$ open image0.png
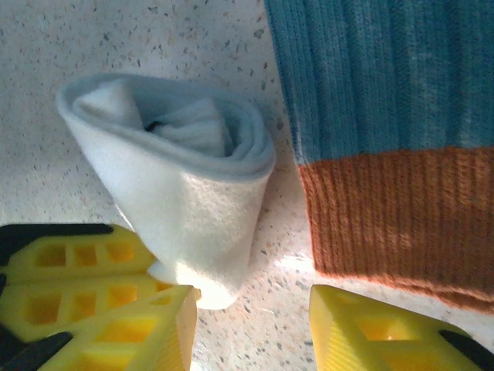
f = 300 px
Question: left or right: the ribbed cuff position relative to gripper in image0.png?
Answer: right

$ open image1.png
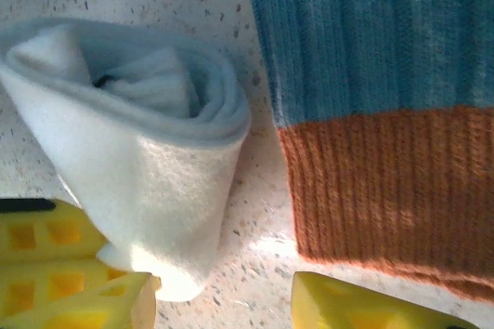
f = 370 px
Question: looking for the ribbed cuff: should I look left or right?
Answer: right

